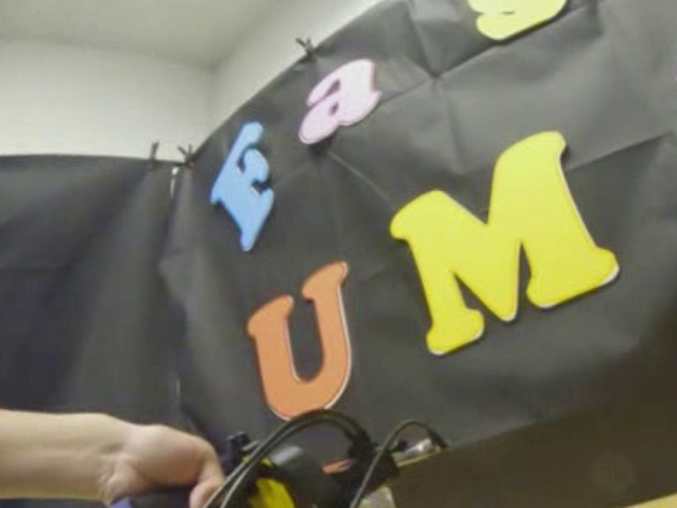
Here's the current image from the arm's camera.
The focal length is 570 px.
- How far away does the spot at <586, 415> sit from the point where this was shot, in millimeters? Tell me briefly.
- Roughly 679 mm from the viewpoint.
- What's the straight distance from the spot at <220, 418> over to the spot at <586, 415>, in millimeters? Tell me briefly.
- ~963 mm
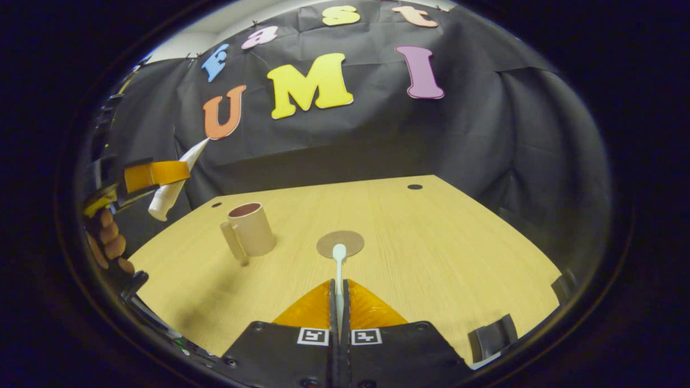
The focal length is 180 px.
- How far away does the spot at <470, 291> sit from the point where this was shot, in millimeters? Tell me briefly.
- Roughly 153 mm from the viewpoint.
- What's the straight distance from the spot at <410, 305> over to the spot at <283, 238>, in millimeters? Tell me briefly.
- ~284 mm
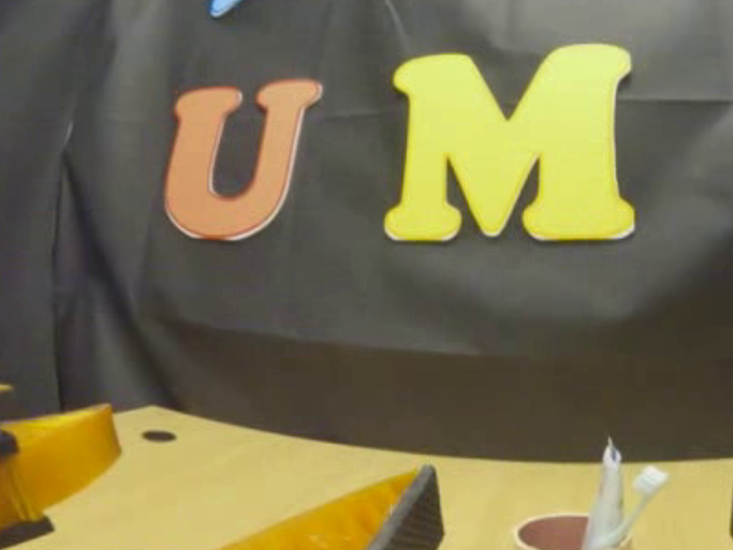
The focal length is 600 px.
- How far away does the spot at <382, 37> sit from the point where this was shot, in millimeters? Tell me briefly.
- Roughly 894 mm from the viewpoint.
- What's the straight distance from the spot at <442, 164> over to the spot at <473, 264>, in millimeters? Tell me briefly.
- ~167 mm
